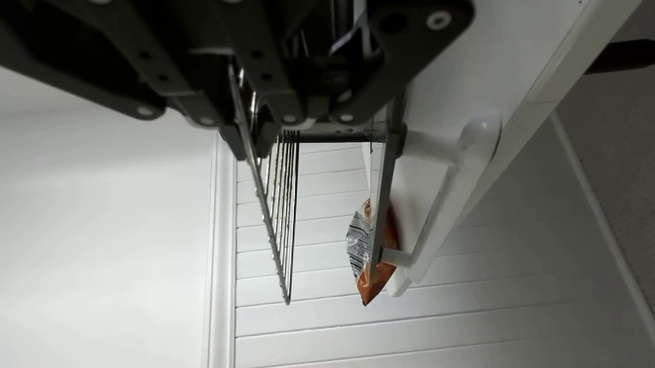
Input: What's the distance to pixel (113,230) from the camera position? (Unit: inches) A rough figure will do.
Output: 47 in.
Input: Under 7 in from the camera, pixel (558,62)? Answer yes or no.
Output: Yes.
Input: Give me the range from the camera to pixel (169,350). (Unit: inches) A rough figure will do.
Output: 41 in.
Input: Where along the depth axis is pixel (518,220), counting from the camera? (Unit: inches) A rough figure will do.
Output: 47 in.
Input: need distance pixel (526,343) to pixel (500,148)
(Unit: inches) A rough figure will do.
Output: 42 in.
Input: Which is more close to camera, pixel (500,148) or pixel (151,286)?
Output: Pixel (500,148).
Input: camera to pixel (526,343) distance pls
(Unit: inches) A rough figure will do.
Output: 40 in.
